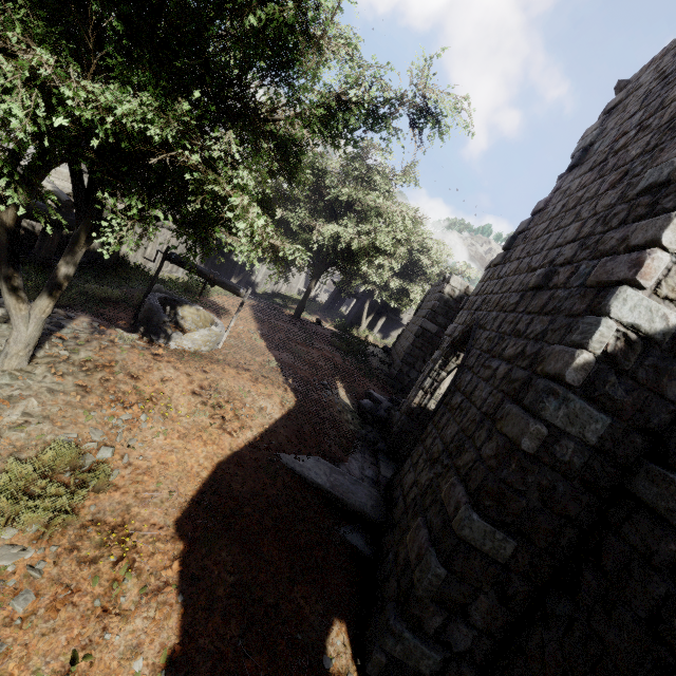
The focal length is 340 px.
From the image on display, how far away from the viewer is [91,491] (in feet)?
13.8

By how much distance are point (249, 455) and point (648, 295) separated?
19.1 ft

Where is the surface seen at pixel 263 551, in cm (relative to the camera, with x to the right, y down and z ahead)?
(-100, 288, 455)

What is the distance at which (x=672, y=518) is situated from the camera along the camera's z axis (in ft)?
9.79

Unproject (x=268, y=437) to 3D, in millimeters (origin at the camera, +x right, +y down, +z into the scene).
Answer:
(-1336, 1928, 6527)

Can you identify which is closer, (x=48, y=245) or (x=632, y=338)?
(x=632, y=338)

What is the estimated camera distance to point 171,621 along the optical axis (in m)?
3.48

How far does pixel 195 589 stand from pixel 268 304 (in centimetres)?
1579

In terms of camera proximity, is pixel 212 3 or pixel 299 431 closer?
pixel 212 3

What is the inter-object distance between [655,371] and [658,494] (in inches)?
47.4

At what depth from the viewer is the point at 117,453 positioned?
4781 mm

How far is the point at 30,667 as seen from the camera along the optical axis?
2828 millimetres

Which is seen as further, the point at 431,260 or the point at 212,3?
the point at 431,260

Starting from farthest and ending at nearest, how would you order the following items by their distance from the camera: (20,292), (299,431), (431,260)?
(431,260) > (299,431) > (20,292)

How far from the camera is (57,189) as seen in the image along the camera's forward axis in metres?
9.98

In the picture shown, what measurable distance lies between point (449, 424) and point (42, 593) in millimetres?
5487

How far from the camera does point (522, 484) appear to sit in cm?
374

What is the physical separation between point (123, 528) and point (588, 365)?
556 cm

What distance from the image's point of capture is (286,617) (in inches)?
158

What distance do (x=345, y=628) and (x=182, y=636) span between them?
207 cm

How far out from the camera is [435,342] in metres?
14.2

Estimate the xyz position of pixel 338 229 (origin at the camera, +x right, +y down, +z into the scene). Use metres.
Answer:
(0.02, -4.03, 12.59)

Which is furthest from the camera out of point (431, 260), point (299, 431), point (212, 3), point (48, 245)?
point (431, 260)
